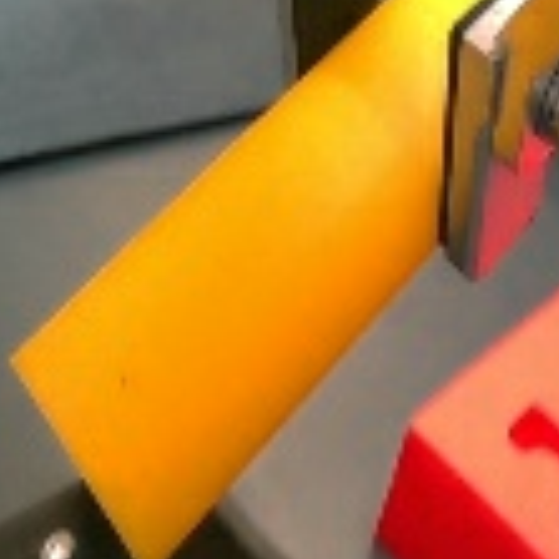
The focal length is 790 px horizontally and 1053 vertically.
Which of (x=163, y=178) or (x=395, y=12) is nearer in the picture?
(x=395, y=12)

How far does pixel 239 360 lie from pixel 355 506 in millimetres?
226

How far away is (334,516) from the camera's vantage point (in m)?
0.327

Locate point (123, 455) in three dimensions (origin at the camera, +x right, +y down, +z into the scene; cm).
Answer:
(-2.2, 1.9, 11.5)

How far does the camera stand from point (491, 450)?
29.6 centimetres

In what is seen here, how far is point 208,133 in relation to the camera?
1.655ft

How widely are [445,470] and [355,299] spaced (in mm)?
176

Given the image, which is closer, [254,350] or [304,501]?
[254,350]

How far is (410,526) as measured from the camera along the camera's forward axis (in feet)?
1.010

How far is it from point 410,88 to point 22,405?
24.4 cm

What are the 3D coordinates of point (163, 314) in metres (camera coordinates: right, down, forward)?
(-0.017, 0.004, 0.120)

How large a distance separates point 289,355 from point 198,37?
0.410m

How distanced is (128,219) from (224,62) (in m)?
0.131

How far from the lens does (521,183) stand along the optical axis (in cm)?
12.6

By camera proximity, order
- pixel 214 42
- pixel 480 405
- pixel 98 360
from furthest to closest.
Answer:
pixel 214 42
pixel 480 405
pixel 98 360

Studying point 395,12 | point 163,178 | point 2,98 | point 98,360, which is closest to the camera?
point 98,360

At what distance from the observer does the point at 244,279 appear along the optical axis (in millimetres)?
121

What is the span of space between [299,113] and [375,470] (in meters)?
0.236

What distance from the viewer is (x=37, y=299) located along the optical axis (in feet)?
1.228

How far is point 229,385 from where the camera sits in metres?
0.119

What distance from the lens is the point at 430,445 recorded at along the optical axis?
29.1 cm

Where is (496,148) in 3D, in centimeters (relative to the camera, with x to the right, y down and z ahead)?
(3.2, -1.4, 11.3)

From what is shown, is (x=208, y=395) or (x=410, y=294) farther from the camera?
(x=410, y=294)
